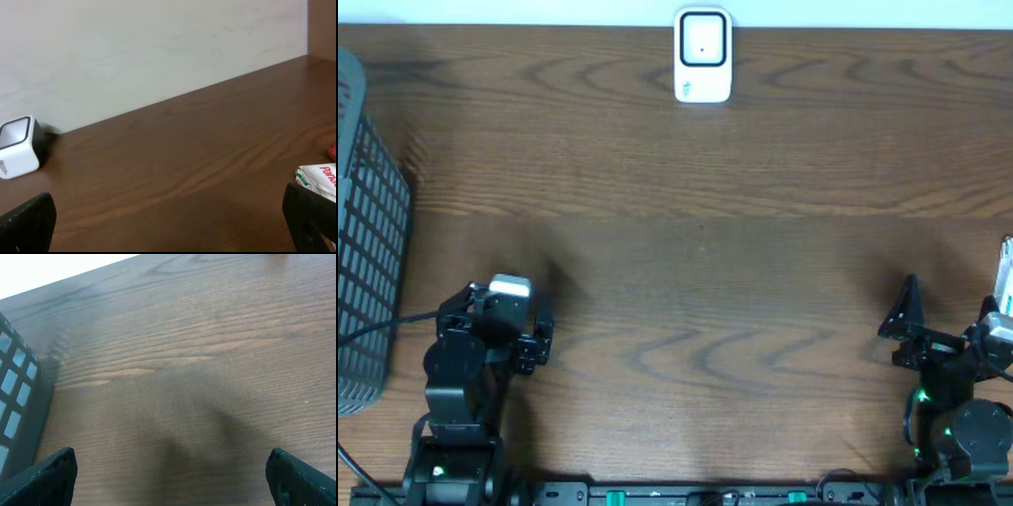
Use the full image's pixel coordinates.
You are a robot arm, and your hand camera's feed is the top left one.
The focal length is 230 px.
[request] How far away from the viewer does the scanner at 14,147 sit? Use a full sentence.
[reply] From the viewpoint of this photo, the scanner at 14,147 is 44.8 cm away.
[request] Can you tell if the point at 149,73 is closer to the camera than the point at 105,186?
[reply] no
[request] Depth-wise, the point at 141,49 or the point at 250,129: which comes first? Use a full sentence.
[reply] Weighing the point at 141,49 against the point at 250,129 for camera distance, the nearer is the point at 250,129.
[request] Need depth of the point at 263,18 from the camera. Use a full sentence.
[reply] From the lens, the point at 263,18 is about 58.6 cm away.
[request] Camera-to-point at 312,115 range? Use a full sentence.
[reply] The estimated depth of the point at 312,115 from the camera is 40.9 cm.
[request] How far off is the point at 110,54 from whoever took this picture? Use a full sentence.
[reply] The photo places the point at 110,54 at a depth of 53.8 cm.
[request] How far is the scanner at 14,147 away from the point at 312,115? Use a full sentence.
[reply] A straight line from the scanner at 14,147 to the point at 312,115 would be 57.2 cm long.
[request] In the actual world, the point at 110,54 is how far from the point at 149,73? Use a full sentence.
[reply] From the point at 110,54 to the point at 149,73 it is 10.6 cm.
